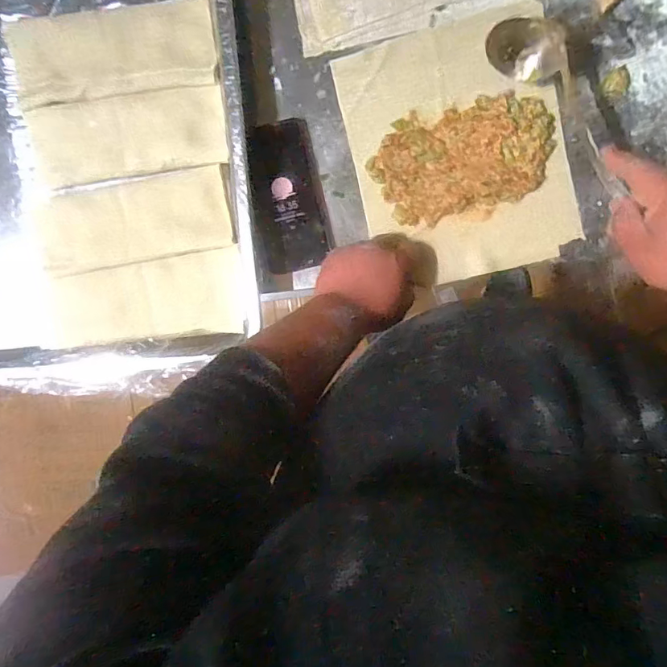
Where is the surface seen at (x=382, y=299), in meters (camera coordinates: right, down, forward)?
(0.048, -0.035, 0.482)

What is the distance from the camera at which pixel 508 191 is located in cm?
53.5

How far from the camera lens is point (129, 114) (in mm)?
551

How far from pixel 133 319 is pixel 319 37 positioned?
38.1 cm

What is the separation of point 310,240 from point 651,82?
40.6 centimetres

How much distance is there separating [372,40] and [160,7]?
0.754 ft

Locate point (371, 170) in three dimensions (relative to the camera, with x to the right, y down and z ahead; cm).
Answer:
(4.2, -18.3, 54.4)

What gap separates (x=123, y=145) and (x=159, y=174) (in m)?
0.052

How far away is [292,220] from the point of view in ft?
1.826

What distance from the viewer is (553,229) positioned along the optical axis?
0.542 metres

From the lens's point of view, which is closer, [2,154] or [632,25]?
[632,25]

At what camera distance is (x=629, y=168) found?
0.396 m

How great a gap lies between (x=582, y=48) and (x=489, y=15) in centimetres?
10.7

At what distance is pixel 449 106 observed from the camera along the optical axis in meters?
0.535

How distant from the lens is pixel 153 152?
21.83 inches

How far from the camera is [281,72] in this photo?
1.794ft

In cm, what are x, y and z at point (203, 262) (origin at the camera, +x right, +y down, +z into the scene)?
(-14.7, -8.2, 55.9)

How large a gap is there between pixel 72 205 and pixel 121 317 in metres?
0.140

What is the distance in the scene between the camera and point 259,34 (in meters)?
0.537
